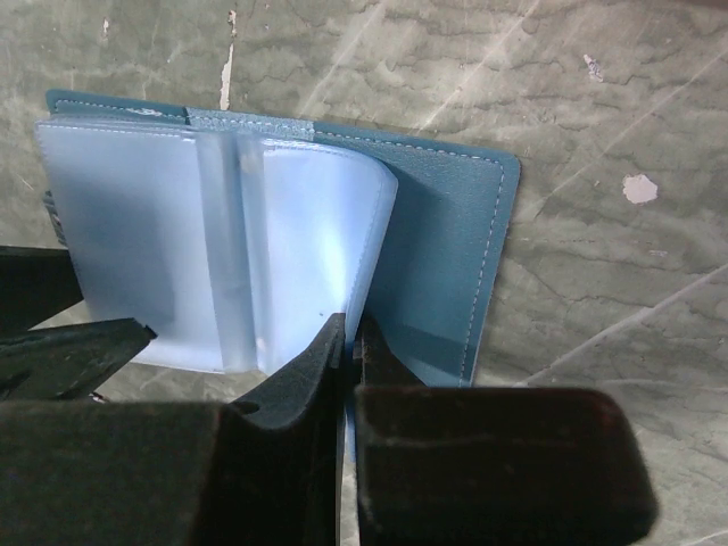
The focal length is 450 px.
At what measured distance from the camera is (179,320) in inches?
6.54

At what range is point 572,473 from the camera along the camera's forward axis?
30 millimetres

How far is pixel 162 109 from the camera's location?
148 mm

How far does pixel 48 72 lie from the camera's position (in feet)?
0.534

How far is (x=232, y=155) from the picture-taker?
13.8 centimetres

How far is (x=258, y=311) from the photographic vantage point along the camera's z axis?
164 millimetres

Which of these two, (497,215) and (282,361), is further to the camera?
(282,361)

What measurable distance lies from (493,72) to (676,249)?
62mm

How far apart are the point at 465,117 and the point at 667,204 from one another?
52 mm

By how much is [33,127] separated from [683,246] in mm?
231

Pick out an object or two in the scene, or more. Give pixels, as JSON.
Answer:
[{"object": "clear sleeve", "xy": [313, 245]}]

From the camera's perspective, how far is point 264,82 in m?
0.130

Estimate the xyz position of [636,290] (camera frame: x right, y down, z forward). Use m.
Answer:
(0.069, 0.005, 0.115)

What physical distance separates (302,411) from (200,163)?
98 mm

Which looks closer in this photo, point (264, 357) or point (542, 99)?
point (542, 99)

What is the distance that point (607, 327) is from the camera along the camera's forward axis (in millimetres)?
122

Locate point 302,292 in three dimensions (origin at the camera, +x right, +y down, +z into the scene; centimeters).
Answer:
(-2.4, 0.8, 15.4)

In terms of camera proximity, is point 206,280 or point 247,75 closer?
point 247,75
